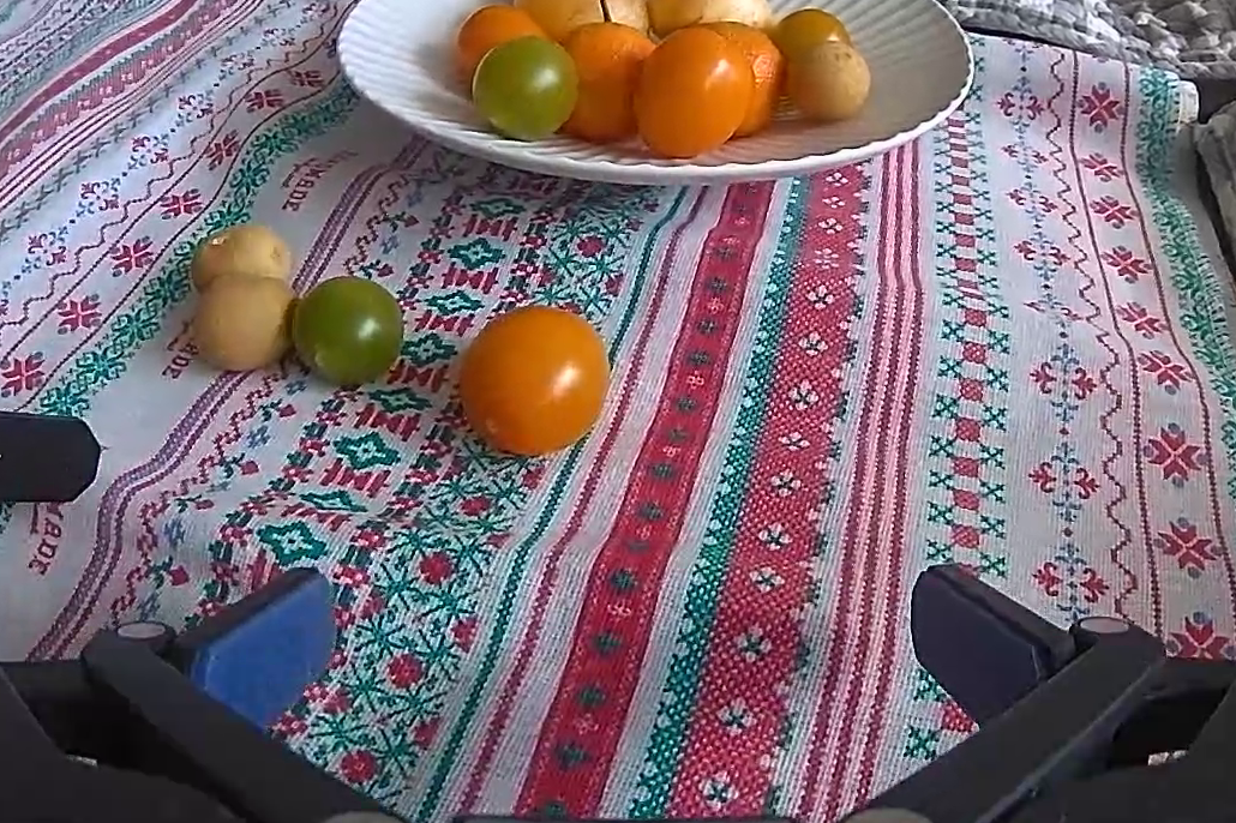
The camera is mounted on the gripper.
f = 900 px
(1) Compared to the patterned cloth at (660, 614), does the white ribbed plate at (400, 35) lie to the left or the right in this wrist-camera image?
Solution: left
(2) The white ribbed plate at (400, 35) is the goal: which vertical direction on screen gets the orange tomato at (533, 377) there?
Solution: up
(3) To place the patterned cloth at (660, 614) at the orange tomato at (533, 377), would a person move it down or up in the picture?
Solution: up
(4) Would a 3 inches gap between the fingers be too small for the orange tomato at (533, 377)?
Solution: no
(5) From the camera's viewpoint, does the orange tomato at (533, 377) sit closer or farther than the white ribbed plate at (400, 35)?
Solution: closer
